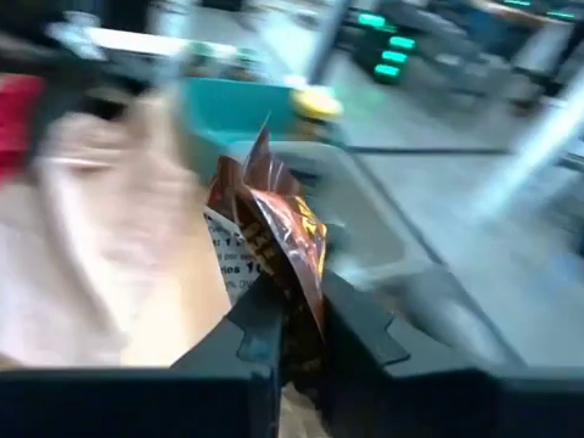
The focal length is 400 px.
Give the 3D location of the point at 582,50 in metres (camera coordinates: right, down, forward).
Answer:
(2.424, -1.415, 3.529)

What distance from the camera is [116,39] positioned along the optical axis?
2.228 ft

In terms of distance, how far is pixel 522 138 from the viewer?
360.7cm

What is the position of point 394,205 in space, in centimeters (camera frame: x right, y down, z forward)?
(55.0, -7.5, 220.8)

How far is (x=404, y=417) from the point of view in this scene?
0.05 metres

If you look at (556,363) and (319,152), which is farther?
(556,363)

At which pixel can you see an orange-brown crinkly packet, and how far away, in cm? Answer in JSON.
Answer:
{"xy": [275, 237], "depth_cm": 8.7}

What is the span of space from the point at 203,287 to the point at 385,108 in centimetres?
304.7

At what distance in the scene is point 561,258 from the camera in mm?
2374

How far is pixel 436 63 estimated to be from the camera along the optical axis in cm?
369.6

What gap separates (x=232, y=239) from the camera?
99 mm

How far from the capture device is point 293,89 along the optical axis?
1.916ft

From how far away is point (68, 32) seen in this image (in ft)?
0.74

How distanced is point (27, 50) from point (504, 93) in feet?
14.13

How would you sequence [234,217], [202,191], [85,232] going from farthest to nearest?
[202,191] → [85,232] → [234,217]

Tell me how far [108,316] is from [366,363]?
0.32 m

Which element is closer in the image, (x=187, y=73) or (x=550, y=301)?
(x=187, y=73)

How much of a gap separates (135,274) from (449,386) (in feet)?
1.21
